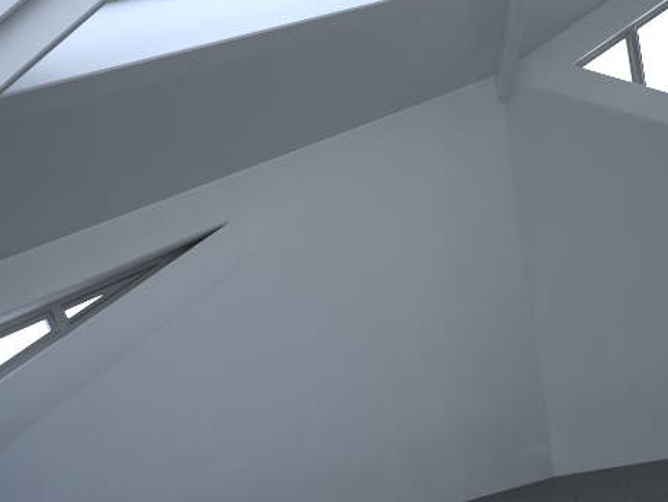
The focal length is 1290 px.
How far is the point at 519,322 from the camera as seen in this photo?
18.5 m

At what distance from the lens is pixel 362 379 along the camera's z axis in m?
15.7

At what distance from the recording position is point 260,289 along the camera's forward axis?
14588mm

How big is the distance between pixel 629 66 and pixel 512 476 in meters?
6.89

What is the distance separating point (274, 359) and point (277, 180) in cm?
216

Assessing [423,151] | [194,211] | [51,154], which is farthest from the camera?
[423,151]

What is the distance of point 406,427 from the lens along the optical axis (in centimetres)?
1617

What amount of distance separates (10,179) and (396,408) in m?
6.12

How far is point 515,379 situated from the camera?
18212mm

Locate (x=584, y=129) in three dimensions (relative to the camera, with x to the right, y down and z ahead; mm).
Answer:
(3817, -1844, 19290)

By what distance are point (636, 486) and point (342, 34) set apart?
6.52m

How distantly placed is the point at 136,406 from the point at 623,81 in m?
9.97

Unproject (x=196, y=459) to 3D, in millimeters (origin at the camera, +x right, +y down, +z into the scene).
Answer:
(-1388, 2122, 13491)

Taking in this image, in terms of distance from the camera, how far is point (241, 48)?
13506 mm

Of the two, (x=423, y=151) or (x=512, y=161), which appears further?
(x=512, y=161)

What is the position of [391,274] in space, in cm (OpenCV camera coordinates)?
(75, 30, 1645)

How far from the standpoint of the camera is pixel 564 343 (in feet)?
61.8

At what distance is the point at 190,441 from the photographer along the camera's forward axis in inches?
530

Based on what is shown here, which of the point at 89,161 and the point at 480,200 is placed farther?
the point at 480,200

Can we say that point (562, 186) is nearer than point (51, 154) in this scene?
No

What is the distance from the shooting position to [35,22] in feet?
34.9

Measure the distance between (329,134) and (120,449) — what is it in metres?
5.14

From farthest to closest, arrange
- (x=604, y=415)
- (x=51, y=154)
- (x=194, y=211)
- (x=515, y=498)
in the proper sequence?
(x=604, y=415), (x=515, y=498), (x=194, y=211), (x=51, y=154)
